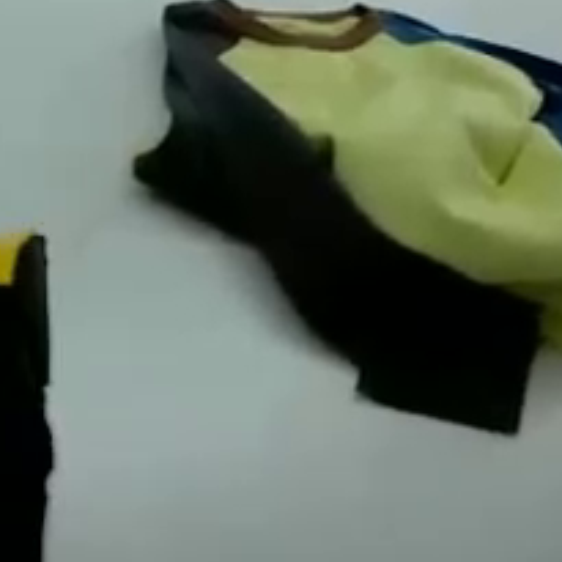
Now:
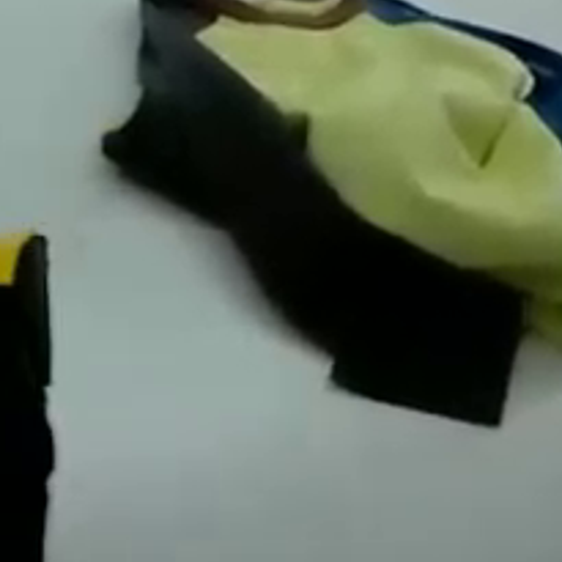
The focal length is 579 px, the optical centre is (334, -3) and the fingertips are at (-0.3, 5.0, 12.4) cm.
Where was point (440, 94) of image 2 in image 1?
[459, 115]
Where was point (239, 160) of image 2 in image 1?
[267, 181]
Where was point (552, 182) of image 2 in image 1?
out of view
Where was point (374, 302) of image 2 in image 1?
[397, 317]
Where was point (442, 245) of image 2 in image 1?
[464, 262]
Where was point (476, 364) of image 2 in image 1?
[494, 375]
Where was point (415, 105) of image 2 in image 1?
[436, 126]
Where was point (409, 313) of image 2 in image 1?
[431, 327]
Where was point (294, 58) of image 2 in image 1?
[316, 80]
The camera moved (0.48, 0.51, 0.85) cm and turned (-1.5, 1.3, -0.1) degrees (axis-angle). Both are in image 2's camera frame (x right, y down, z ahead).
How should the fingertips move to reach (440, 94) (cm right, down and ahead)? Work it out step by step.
In image 1: (459, 115)
Lens distortion: small
With the camera's turn undone = (459, 115) rotated by (1.5, -1.3, 0.1) degrees = (445, 99)
Shift in x = 445 - 440 = 5 px, too small to triangulate
Depth ≈ 26.2 cm
Right of the camera ≈ 4.9 cm
Down from the camera ≈ 4.5 cm
From the fingertips = (right, down, depth) - fingertips = (4.9, 4.5, 26.2) - (-0.3, 5.0, 12.4) = (5.2, -0.5, 13.8) cm
Would the fingertips close on that exact spot? no
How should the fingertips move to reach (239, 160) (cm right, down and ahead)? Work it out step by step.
In image 1: (267, 181)
Lens distortion: small
With the camera's turn undone = (267, 181) rotated by (1.5, -1.3, 0.1) degrees = (254, 165)
Shift in x = 254 - 239 = 15 px
Pixels from centre = 254 - 334 = -80 px
Depth = (focal length * move right - pixels from centre * move ahead) / shift = (579 * 0.48 - (-80) * 0.85) / 15 = (277.92 - (-68)) / 15 = 345.92 / 15 = 23.1 cm
Right of the camera ≈ -3.9 cm
Down from the camera ≈ 6.8 cm
From the fingertips = (right, down, depth) - fingertips = (-3.9, 6.8, 23.1) - (-0.3, 5.0, 12.4) = (-3.6, 1.8, 10.7) cm
Would the fingertips close on that exact spot? no
